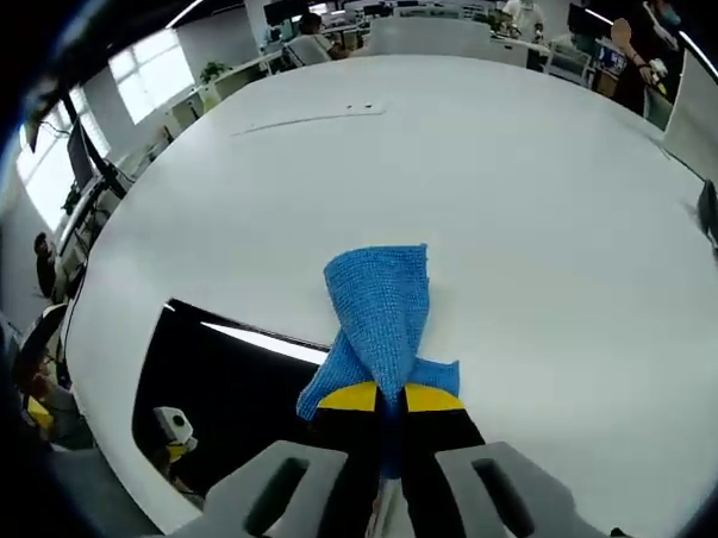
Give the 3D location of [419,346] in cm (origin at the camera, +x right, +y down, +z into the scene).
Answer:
(3.5, 4.6, 13.8)

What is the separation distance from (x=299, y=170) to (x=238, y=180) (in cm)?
8.6

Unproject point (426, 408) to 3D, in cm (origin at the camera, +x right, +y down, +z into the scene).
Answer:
(2.4, 5.2, 8.0)

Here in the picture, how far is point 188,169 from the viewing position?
341mm

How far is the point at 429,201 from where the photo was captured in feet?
0.650

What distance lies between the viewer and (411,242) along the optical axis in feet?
0.588

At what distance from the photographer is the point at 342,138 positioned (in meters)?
0.278

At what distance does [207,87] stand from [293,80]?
3.865m

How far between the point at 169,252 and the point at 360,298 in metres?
0.253

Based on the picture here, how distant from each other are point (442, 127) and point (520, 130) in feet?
0.382

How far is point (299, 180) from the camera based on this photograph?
0.244 meters

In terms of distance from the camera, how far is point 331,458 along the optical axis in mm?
54

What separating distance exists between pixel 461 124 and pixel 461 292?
240 millimetres

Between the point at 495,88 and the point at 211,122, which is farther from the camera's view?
the point at 211,122

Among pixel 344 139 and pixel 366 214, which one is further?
pixel 344 139

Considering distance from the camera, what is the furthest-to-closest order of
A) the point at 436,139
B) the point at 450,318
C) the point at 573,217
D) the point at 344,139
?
1. the point at 344,139
2. the point at 436,139
3. the point at 573,217
4. the point at 450,318

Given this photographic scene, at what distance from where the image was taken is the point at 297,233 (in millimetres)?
203

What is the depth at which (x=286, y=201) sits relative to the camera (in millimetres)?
229

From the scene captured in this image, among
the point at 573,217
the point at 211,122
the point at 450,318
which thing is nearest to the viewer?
the point at 450,318

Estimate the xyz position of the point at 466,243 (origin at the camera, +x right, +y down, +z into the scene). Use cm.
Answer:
(7.8, -1.9, 17.1)

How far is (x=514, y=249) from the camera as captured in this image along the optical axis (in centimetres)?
16.1

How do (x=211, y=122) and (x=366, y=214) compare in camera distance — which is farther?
(x=211, y=122)

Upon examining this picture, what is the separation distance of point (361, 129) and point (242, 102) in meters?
0.523
